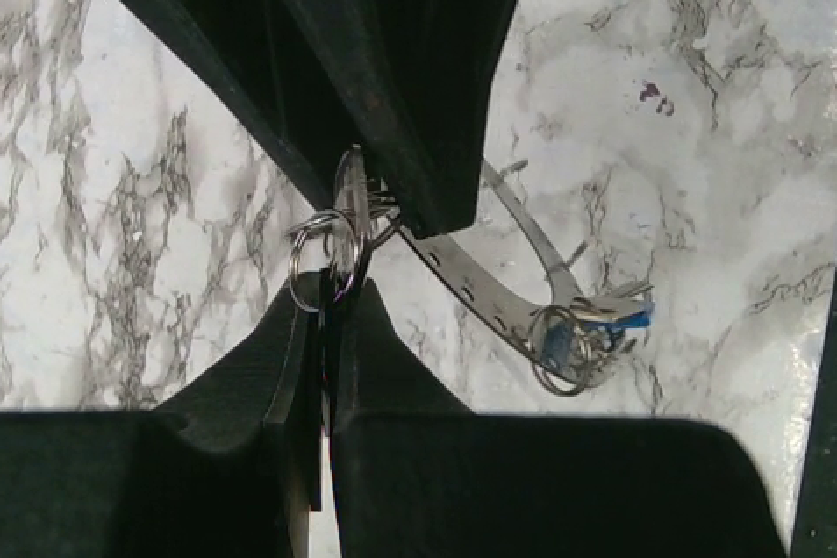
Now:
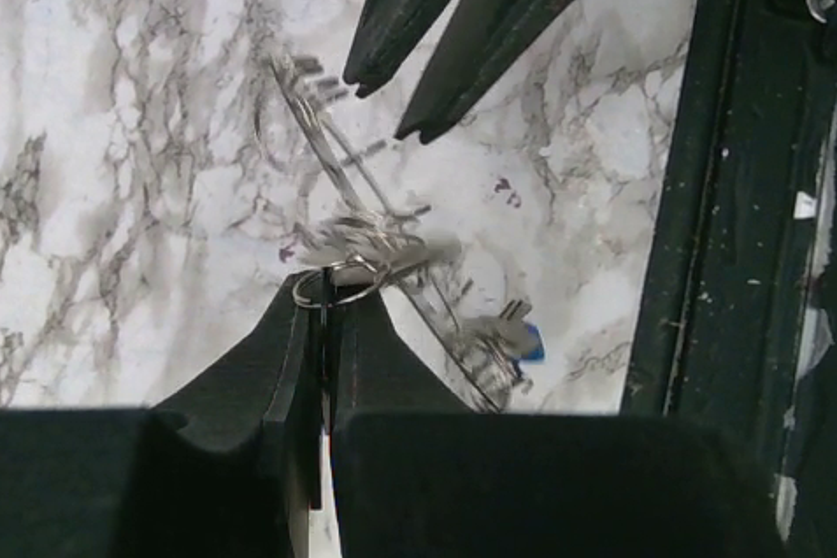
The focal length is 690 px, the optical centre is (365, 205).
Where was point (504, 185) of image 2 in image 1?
[651, 90]
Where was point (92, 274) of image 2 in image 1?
[239, 235]
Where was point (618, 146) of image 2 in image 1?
[801, 20]
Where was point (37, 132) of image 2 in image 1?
[180, 108]
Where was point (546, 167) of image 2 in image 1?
[703, 62]
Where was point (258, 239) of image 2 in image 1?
hidden
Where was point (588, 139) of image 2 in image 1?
[758, 18]
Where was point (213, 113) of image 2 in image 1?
hidden
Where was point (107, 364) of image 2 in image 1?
hidden
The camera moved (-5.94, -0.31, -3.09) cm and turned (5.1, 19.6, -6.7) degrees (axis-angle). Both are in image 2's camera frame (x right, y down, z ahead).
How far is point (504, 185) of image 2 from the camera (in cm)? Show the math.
Match in image 1: (651, 90)
Lens distortion: small
With the camera's turn undone = (651, 90) rotated by (-5.1, -19.6, 6.7) degrees = (406, 177)
Parallax in x = 406 - 504 = -98 px
Pixels from centre = 406 - 365 = 41 px
Depth = (focal length * move right - pixels from centre * move ahead) / parallax = (690 * (-5.94) - 41 * (-3.09)) / (-98) = (-4098.6 - (-126.69)) / (-98) = -3971.91 / (-98) = 40.5 cm
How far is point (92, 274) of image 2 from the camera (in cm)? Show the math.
Match in image 1: (239, 235)
Lens distortion: small
With the camera's turn undone = (239, 235) rotated by (-5.1, -19.6, 6.7) degrees = (-41, 273)
Parallax in x = -41 - 92 = -133 px
Pixels from centre = -41 - 365 = -406 px
Depth = (focal length * move right - pixels from centre * move ahead) / parallax = (690 * (-5.94) - (-406) * (-3.09)) / (-133) = (-4098.6 - 1254.54) / (-133) = -5353.14 / (-133) = 40.2 cm
